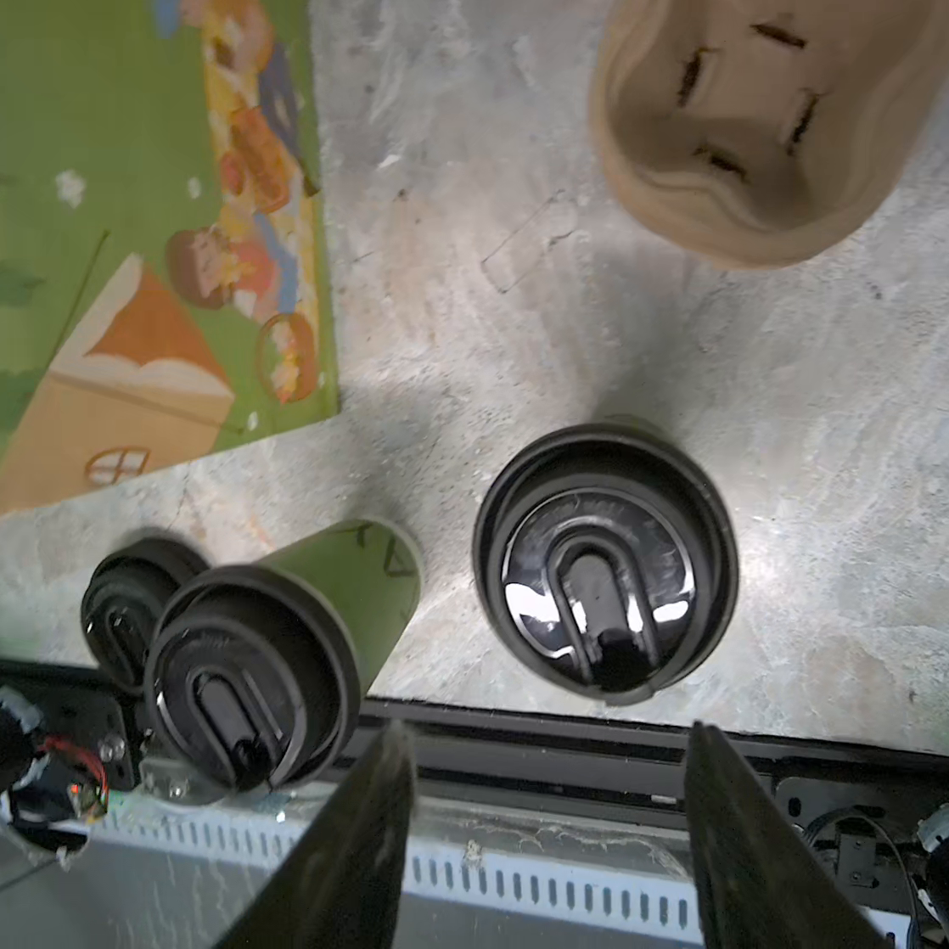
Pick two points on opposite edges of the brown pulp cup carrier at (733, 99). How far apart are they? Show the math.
Actual span ≈ 10.9 cm
Edges: (590, 99), (935, 99)
Apparent span = 935 − 590 = 345 px
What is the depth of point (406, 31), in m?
0.28
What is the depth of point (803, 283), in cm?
26.4
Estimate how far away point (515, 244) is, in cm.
28.5
